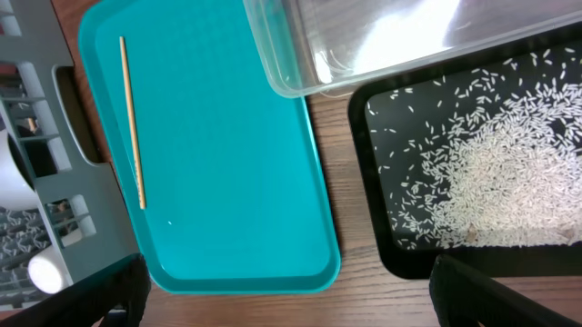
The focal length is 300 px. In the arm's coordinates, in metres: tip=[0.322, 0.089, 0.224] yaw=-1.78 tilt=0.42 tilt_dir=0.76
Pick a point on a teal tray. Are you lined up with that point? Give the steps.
Teal tray: at (233, 226)
Going straight down, the gripper lands at: (365, 155)
Offset right in the image ≈ -0.163 m
Offset up in the image ≈ -0.106 m
Image right, in the arm's axes = (cos(yaw), sin(yaw)) = (cos(-1.78), sin(-1.78)) = (-0.208, -0.978)
Image up, in the arm's axes = (-sin(yaw), cos(yaw)) = (0.978, -0.208)
Move = offset right * image right + offset up * image up = -0.163 * (-0.208, -0.978) + (-0.106) * (0.978, -0.208) = (-0.070, 0.181) m
New position = tip + move = (0.322, 0.089) + (-0.070, 0.181) = (0.252, 0.270) m
Distance to move = sqrt((-0.070)^2 + 0.181^2) = 0.194 m
Lined up (within 0.02 m)? 0.194 >= 0.02, so no
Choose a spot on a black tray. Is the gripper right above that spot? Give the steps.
Black tray: at (548, 260)
Going straight down, the gripper lands at: (365, 155)
Offset right in the image ≈ 0.161 m
Offset up in the image ≈ -0.081 m
Image right, in the arm's axes = (cos(yaw), sin(yaw)) = (cos(-1.78), sin(-1.78)) = (-0.208, -0.978)
Image up, in the arm's axes = (-sin(yaw), cos(yaw)) = (0.978, -0.208)
Move = offset right * image right + offset up * image up = 0.161 * (-0.208, -0.978) + (-0.081) * (0.978, -0.208) = (-0.113, -0.141) m
New position = tip + move = (0.322, 0.089) + (-0.113, -0.141) = (0.209, -0.052) m
Distance to move = sqrt((-0.113)^2 + (-0.141)^2) = 0.181 m
Lined up (within 0.02 m)? 0.181 >= 0.02, so no
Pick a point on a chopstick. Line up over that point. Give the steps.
Chopstick: at (122, 39)
Going straight down, the gripper lands at: (365, 155)
Offset right in the image ≈ -0.324 m
Offset up in the image ≈ 0.137 m
Image right, in the arm's axes = (cos(yaw), sin(yaw)) = (cos(-1.78), sin(-1.78)) = (-0.208, -0.978)
Image up, in the arm's axes = (-sin(yaw), cos(yaw)) = (0.978, -0.208)
Move = offset right * image right + offset up * image up = -0.324 * (-0.208, -0.978) + 0.137 * (0.978, -0.208) = (0.201, 0.288) m
New position = tip + move = (0.322, 0.089) + (0.201, 0.288) = (0.523, 0.377) m
Distance to move = sqrt(0.201^2 + 0.288^2) = 0.351 m
Lined up already (within 0.02 m)? 0.351 >= 0.02, so no
